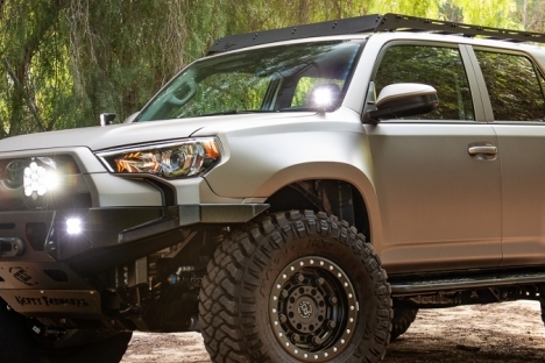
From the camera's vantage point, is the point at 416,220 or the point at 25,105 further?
the point at 25,105

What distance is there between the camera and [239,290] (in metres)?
5.20

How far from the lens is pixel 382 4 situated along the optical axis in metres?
12.8

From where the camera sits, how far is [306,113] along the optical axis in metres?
5.79

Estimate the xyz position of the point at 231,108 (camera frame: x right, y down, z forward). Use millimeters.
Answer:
(-236, -416, 6389)

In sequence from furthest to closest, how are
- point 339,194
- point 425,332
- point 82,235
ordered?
point 425,332, point 339,194, point 82,235

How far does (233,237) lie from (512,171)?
217 centimetres

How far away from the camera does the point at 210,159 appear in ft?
17.2

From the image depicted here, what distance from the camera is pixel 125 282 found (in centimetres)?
527

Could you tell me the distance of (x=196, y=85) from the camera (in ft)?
22.5

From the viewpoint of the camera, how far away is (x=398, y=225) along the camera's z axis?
6.09 m

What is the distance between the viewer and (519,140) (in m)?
6.82

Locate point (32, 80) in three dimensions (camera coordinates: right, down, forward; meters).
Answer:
(-2.32, -0.97, 10.81)

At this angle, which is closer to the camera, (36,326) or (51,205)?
(51,205)

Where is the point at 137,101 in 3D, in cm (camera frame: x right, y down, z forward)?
(-128, -76, 1066)

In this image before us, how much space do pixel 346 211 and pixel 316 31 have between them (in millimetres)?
1279

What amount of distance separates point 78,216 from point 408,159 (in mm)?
1962

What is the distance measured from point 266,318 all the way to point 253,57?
1.99 metres

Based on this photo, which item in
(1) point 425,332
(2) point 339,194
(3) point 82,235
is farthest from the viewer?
(1) point 425,332

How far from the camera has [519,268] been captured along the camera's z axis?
704 centimetres

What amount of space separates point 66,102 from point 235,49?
3783mm

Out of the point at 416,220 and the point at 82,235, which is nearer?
the point at 82,235

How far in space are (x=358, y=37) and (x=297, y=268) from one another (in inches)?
62.5
